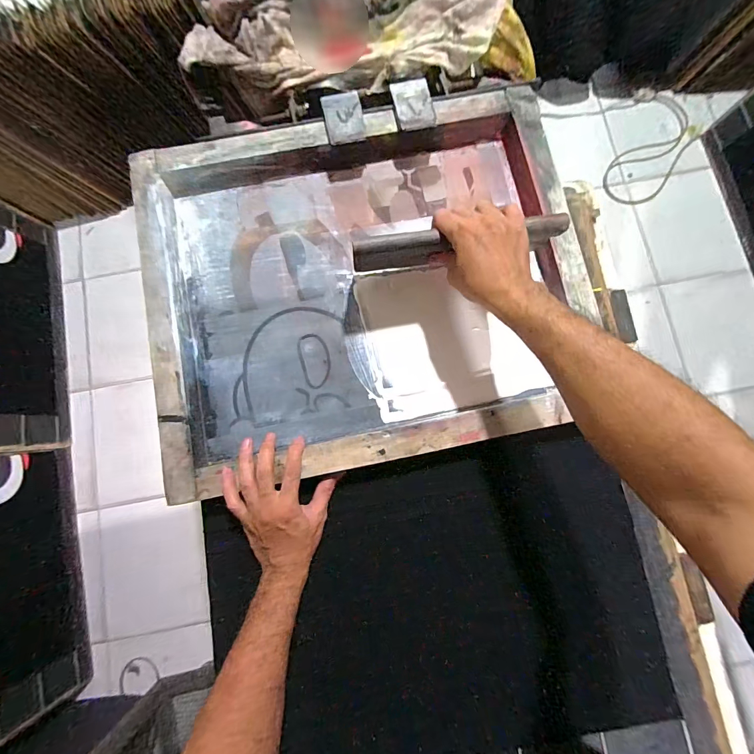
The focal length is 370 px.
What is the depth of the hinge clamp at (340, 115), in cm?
51.5
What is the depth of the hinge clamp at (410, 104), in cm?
51.9
